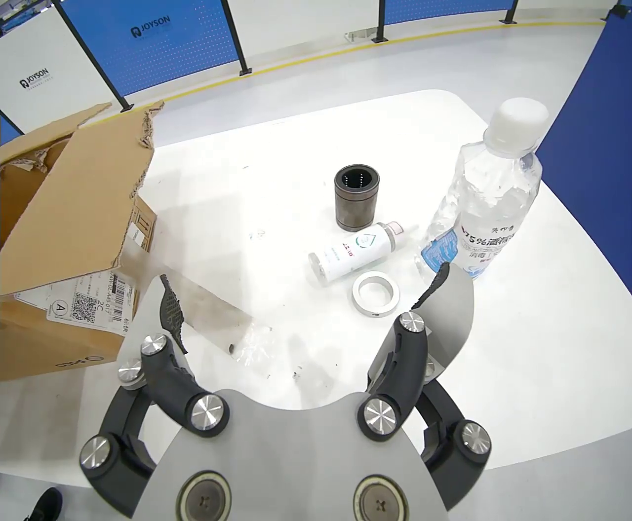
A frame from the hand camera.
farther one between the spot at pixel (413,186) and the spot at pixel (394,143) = spot at pixel (394,143)
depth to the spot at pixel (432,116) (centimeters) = 43.9
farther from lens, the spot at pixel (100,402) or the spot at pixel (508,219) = spot at pixel (100,402)
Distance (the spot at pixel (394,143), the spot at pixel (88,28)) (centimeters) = 323.5
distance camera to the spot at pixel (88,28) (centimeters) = 199.0
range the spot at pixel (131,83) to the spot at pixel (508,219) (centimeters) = 347.4
